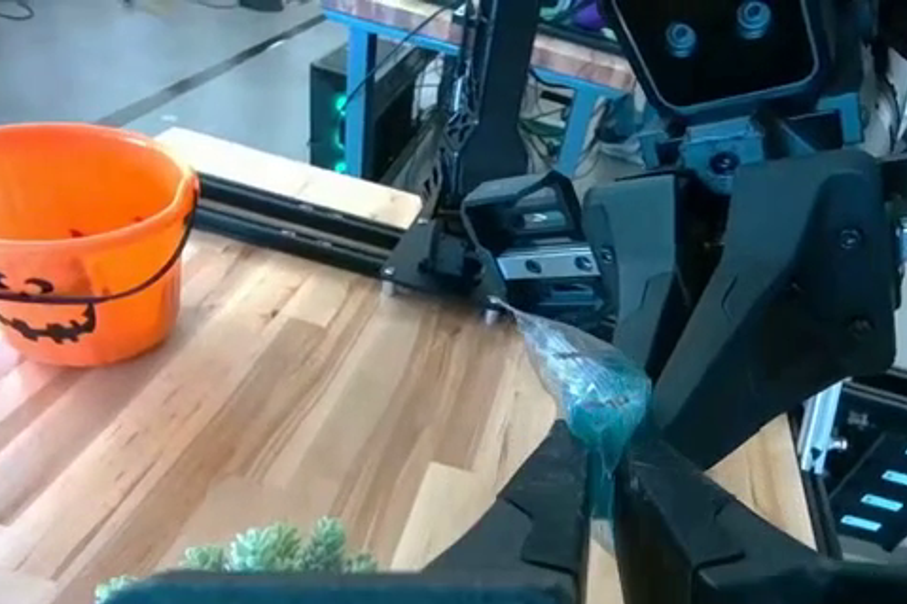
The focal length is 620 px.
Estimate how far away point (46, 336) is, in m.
0.42
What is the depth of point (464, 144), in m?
0.51
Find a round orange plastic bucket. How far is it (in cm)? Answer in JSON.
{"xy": [67, 197], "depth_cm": 48.0}
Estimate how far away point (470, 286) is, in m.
0.61
